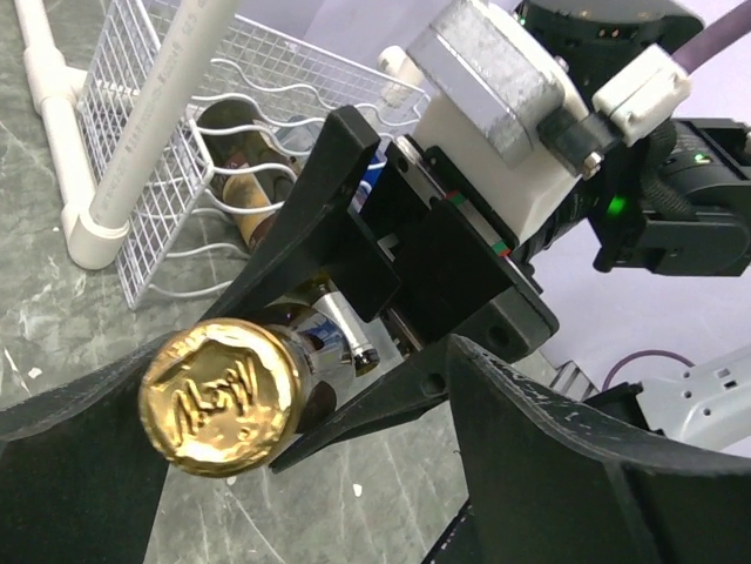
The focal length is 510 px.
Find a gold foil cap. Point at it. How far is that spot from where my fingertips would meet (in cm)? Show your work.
Where the fingertips would meet: pixel (318, 344), depth: about 14.9 cm
Gold foil cap: pixel (221, 398), depth: about 9.1 cm
Ahead = object depth - fingertip depth = 9.1 - 14.9 = -5.8 cm
Right of the fingertips: about -1.5 cm
Down from the fingertips: about 0.3 cm
Distance = sqrt(ahead^2 + right^2 + down^2) = sqrt((-5.8)^2 + (-1.5)^2 + 0.3^2) = 6.0 cm
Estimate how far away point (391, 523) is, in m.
0.397
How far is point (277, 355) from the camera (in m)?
0.093
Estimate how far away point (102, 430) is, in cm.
9.2
